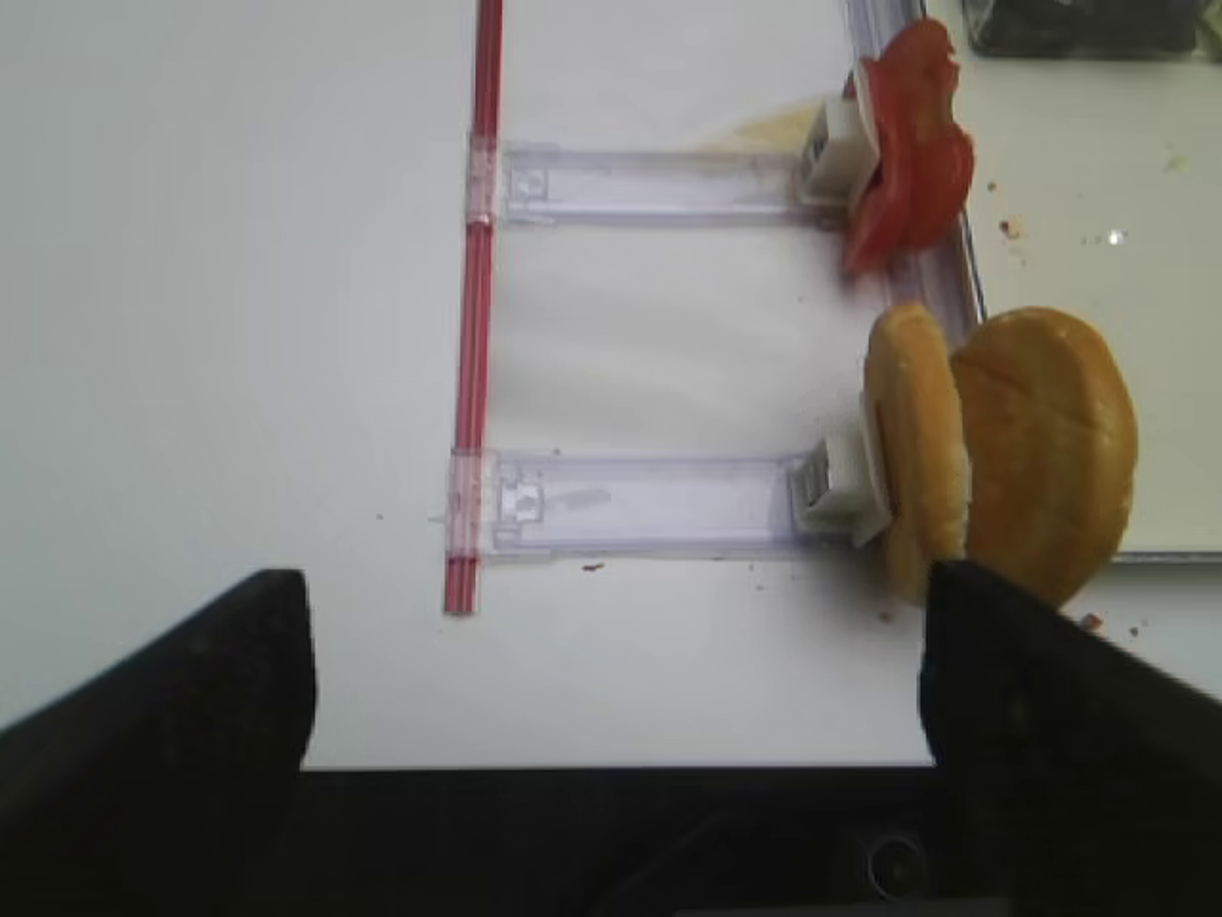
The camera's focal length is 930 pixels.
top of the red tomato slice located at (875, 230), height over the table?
approximately 1.8 in
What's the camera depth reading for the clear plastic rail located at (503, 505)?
approximately 12.8 in
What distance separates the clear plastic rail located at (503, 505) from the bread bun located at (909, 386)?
approximately 5.7 in
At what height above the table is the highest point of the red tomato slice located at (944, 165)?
approximately 2.2 in
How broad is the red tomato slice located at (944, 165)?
approximately 0.7 in
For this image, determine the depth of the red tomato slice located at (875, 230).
approximately 13.1 in
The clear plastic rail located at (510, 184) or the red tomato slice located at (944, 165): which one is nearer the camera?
the red tomato slice
